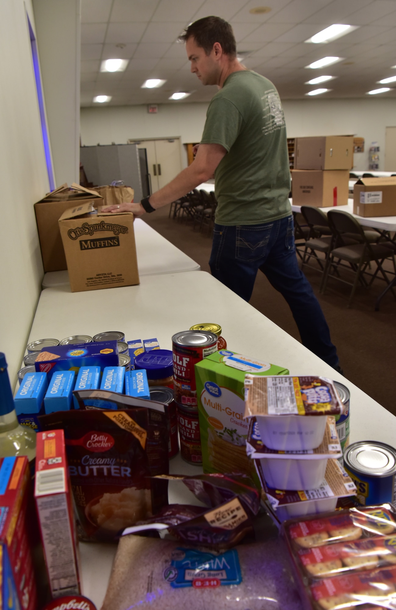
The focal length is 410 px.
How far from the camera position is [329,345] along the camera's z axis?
79.8 inches

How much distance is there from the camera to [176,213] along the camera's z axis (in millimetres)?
10422

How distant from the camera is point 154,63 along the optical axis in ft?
25.2

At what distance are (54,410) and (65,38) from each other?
11.3 feet

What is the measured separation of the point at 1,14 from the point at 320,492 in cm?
174

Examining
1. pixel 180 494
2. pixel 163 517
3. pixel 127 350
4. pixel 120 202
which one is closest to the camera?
pixel 163 517

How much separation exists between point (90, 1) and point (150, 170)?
8.90m

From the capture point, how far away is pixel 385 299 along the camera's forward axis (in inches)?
147

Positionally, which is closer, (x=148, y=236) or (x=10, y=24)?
(x=10, y=24)

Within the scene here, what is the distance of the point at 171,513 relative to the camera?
0.53m

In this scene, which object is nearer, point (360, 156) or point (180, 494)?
point (180, 494)

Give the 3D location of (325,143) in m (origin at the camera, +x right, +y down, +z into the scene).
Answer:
(1.10, -1.39, 3.53)

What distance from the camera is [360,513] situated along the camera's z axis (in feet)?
1.65

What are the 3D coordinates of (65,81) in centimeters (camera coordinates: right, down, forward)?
(-105, -177, 326)

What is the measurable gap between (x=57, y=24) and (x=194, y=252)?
3.63m

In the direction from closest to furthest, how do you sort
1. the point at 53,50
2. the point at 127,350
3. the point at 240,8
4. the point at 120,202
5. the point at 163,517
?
1. the point at 163,517
2. the point at 127,350
3. the point at 120,202
4. the point at 53,50
5. the point at 240,8

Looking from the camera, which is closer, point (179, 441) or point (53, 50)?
point (179, 441)

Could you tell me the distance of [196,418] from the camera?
679 millimetres

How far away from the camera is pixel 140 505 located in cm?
56

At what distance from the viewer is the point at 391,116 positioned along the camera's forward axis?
14430 millimetres

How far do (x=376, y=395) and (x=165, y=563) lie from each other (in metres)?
2.03

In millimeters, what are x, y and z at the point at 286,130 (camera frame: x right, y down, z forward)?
(404, -801, 1883)

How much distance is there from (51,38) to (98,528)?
353cm
